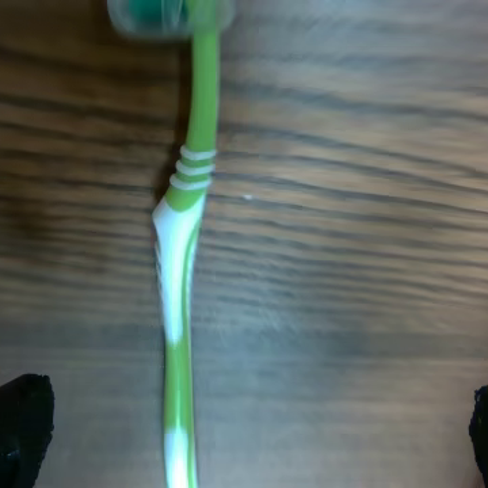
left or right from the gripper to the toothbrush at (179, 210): left
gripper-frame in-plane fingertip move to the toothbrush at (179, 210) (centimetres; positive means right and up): -1.9, 3.1
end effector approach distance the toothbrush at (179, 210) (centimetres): 3.3
